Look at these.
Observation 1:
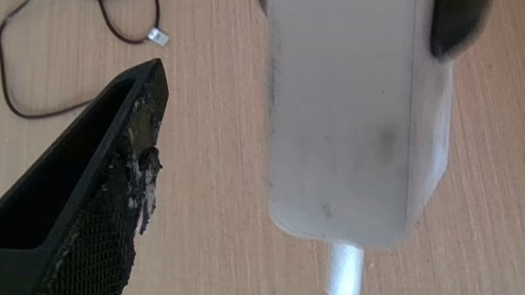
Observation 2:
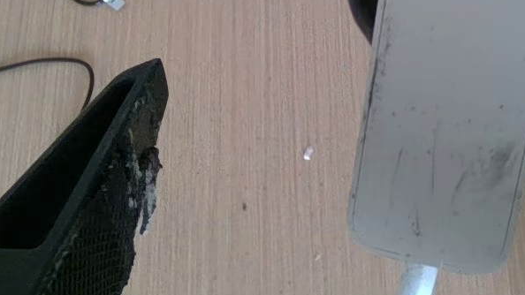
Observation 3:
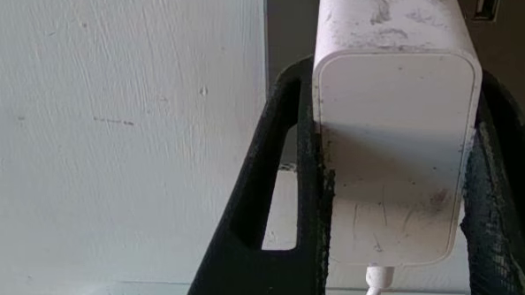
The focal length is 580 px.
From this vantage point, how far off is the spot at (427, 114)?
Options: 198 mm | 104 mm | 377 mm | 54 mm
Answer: 104 mm
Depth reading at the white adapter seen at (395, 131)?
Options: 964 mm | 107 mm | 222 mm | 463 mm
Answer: 107 mm
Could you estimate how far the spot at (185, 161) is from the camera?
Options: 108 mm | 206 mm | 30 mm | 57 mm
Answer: 206 mm
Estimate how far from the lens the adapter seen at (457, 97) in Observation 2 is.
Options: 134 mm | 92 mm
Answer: 92 mm
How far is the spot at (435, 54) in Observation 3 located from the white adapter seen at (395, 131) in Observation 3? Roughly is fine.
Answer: 17 mm
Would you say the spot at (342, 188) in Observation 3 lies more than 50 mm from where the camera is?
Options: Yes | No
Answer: Yes
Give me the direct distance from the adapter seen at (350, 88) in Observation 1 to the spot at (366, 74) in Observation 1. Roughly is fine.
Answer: 4 mm
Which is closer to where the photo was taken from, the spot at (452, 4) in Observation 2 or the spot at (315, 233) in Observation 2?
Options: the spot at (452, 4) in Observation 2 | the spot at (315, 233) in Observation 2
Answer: the spot at (452, 4) in Observation 2
